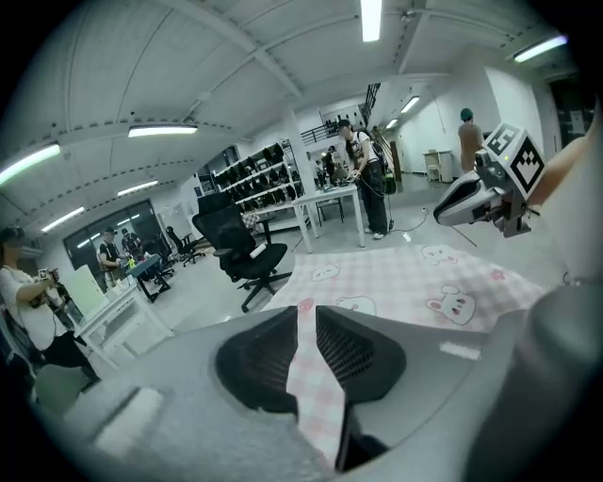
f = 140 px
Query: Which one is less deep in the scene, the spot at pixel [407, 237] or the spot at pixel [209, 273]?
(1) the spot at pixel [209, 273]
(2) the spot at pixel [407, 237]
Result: 2
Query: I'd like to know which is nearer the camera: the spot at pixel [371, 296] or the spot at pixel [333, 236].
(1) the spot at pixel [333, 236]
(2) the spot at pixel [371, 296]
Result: 2
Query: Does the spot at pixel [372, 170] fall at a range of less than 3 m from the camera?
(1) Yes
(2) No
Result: 1
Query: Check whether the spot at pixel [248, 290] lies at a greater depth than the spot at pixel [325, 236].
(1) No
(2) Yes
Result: 1
